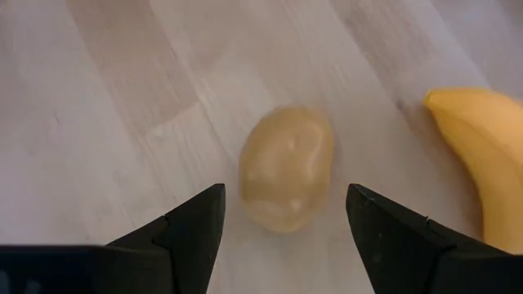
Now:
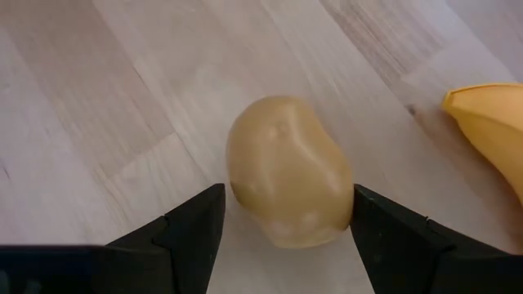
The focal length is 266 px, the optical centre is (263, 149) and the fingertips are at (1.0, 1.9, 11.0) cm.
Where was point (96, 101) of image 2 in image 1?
[135, 71]
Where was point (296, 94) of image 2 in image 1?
[304, 84]
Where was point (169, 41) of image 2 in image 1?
[202, 27]
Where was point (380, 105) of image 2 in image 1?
[373, 99]
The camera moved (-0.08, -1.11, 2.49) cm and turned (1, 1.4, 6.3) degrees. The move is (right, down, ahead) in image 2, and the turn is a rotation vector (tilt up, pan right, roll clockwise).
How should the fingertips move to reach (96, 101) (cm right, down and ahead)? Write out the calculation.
Match in image 1: (135, 71)
Lens distortion: small
With the camera's turn undone = (135, 71) rotated by (-1, -1.4, -6.3) degrees = (120, 90)
Parallax in x = 120 - 96 = 24 px
Pixels from centre = 120 - 263 = -143 px
Depth = (focal length * move right - pixels from centre * move ahead) / parallax = (266 * (-0.08) - (-143) * 2.49) / 24 = (-21.28 - (-356.07)) / 24 = 334.79 / 24 = 13.9 cm
Right of the camera: about -8.9 cm
Down from the camera: about -2.6 cm
Offset = (right, down, depth) - fingertips = (-8.9, -2.6, 13.9) - (1.0, 1.9, 11.0) = (-9.9, -4.5, 2.9) cm
Would closing now pinch that exact spot? no
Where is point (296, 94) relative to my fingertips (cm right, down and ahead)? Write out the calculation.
Match in image 1: (304, 84)
Lens distortion: small
With the camera's turn undone = (304, 84) rotated by (-1, -1.4, -6.3) degrees = (290, 85)
Parallax in y = 85 - 94 = -9 px, too small to triangulate
Depth by eye: about 12.4 cm
Right of the camera = (x - centre x) * depth / focal length = (296 - 263) * 12.4 / 266 = 1.5 cm
Down from the camera = (y - centre y) * depth / focal length = (94 - 149) * 12.4 / 266 = -2.6 cm
Offset = (right, down, depth) - fingertips = (1.5, -2.6, 12.4) - (1.0, 1.9, 11.0) = (0.5, -4.5, 1.4) cm
Would closing now pinch that exact spot? no
